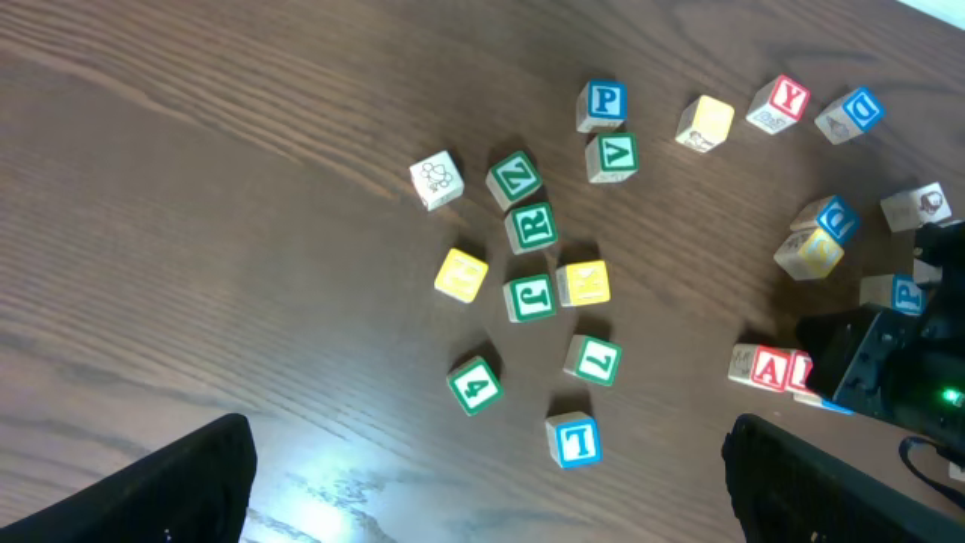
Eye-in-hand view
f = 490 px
forward gap from the jaw tips along the approach axis to the yellow cube at (463, 270)	24 cm.
the block at (701, 128) sideways distance from gripper	Right: 17 cm.
axial distance tip to the block at (701, 128)	32 cm.
